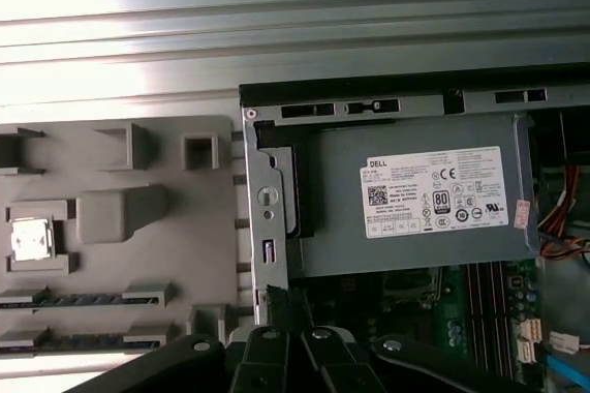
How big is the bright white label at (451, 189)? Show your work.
Actual size ≈ 7.7 cm
Endpoints: (363, 198), (503, 185)
Apparent size = √((503 − 363)² + (198 − 185)²) = 141 px
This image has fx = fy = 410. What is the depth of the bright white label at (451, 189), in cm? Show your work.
Distance = focal length × actual size ÷ apparent size = 410 × 7.7 ÷ 141 = 22.4 cm
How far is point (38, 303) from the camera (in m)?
0.341
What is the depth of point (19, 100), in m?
0.377
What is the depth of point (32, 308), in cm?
33.5
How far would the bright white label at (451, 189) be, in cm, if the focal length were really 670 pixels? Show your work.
Distance = focal length × actual size ÷ apparent size = 670 × 7.7 ÷ 141 = 36.6 cm
